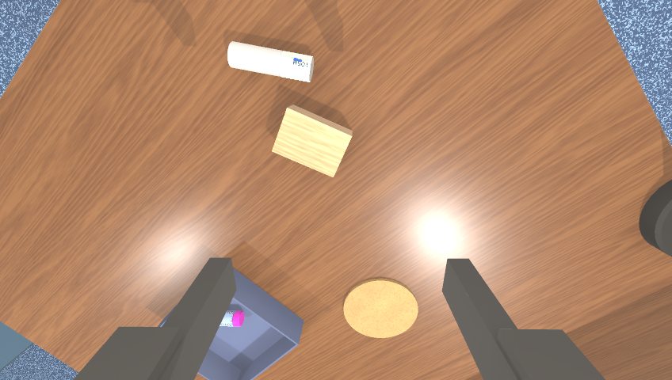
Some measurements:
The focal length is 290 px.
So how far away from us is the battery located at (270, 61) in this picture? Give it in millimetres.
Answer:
244 mm
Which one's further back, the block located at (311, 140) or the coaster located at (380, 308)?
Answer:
the coaster
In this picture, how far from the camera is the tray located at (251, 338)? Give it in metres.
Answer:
0.389 m
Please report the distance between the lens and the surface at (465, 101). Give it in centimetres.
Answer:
26.5 cm
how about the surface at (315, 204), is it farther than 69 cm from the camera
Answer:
no
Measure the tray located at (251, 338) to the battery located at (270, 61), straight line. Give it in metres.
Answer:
0.342 m
